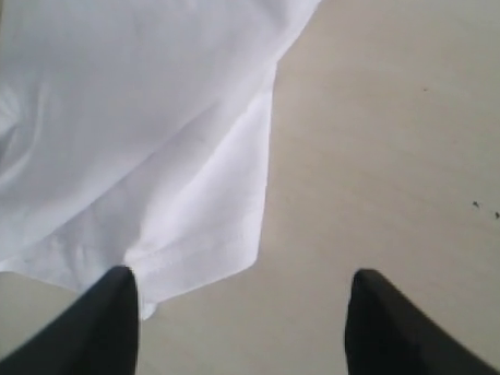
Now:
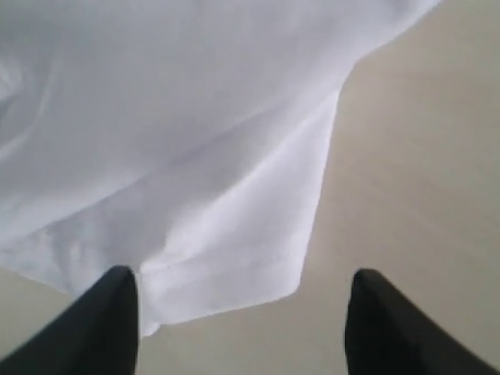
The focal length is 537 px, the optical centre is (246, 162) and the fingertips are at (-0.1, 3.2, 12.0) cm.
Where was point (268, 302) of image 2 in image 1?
[232, 275]
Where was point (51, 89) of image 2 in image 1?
[44, 110]
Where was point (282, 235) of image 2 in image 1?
[236, 217]
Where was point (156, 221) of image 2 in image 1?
[134, 216]
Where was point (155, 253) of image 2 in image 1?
[134, 242]
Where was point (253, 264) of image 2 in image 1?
[216, 244]
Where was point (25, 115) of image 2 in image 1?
[27, 137]
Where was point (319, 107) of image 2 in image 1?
[249, 107]
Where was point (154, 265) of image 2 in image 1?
[136, 253]
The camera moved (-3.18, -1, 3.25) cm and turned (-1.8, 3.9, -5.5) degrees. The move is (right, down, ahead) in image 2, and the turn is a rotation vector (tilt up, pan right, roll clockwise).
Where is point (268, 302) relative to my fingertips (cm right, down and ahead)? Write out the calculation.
In image 1: (232, 275)
Lens distortion: small
With the camera's turn undone = (232, 275) rotated by (1.8, -3.9, 5.5) degrees = (186, 254)
Parallax in x = 186 − 268 = -82 px
Pixels from centre = 186 − 246 = -60 px
Depth = (focal length × move right − pixels from centre × move ahead) / parallax = (537 × (-3.18) − (-60) × 3.25) / (-82) = (-1707.66 − (-195)) / (-82) = -1512.66 / (-82) = 18.4 cm
Right of the camera = (x − centre x) × depth / focal length = (268 − 246) × 18.4 / 537 = 0.8 cm
Down from the camera = (y − centre y) × depth / focal length = (302 − 162) × 18.4 / 537 = 4.8 cm
Offset = (right, down, depth) − fingertips = (0.8, 4.8, 18.4) − (-0.1, 3.2, 12.0) = (0.9, 1.6, 6.4) cm
If I closed now, would that point be between the fingertips? no
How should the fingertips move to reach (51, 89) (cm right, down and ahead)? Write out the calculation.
In image 1: (44, 110)
Lens distortion: small
With the camera's turn undone = (44, 110) rotated by (1.8, -3.9, 5.5) degrees = (7, 70)
Parallax in x = 7 − 51 = -44 px
Pixels from centre = 7 − 246 = -239 px
Depth = (focal length × move right − pixels from centre × move ahead) / parallax = (537 × (-3.18) − (-239) × 3.25) / (-44) = (-1707.66 − (-776.75)) / (-44) = -930.91 / (-44) = 21.2 cm
Right of the camera = (x − centre x) × depth / focal length = (51 − 246) × 21.2 / 537 = -7.7 cm
Down from the camera = (y − centre y) × depth / focal length = (89 − 162) × 21.2 / 537 = -2.9 cm
Offset = (right, down, depth) − fingertips = (-7.7, -2.9, 21.2) − (-0.1, 3.2, 12.0) = (-7.6, -6.1, 9.2) cm
If I closed now, would that point be between the fingertips? no
